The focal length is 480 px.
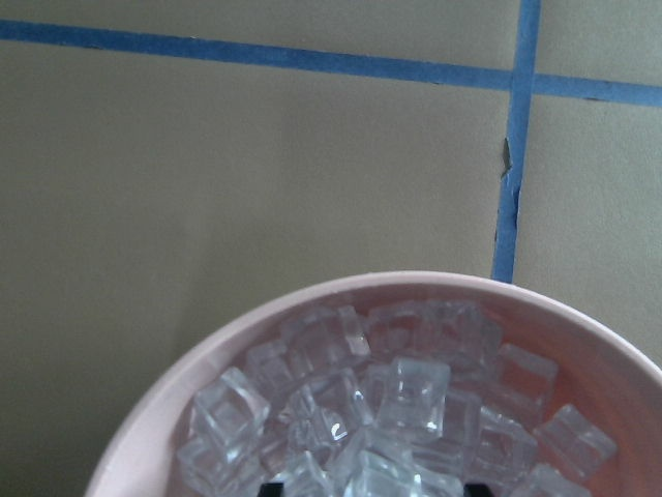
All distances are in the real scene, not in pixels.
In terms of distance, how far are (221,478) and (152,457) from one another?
0.028 m

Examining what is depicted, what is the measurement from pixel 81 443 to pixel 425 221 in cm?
20.1

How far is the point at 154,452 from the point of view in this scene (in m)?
0.167

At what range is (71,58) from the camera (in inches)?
9.34

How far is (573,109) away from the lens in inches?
9.23

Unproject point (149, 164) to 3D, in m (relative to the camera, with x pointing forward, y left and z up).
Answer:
(0.236, 0.090, 0.041)

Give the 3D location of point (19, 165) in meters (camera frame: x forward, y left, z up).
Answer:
(0.236, 0.155, 0.041)

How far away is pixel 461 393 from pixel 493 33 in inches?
6.78

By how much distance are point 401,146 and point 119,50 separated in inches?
5.83

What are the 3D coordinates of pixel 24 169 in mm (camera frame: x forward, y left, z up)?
(236, 153, 38)

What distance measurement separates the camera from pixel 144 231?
0.235 meters

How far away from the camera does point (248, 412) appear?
0.579 feet

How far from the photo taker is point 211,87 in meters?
0.236

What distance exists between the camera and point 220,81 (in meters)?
0.236

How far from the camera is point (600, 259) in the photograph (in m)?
0.233

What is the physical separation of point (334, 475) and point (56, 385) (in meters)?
0.152

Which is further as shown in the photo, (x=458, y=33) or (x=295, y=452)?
(x=458, y=33)

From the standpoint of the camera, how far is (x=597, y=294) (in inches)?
9.17

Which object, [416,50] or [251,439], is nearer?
[251,439]

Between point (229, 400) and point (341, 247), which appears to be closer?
point (229, 400)
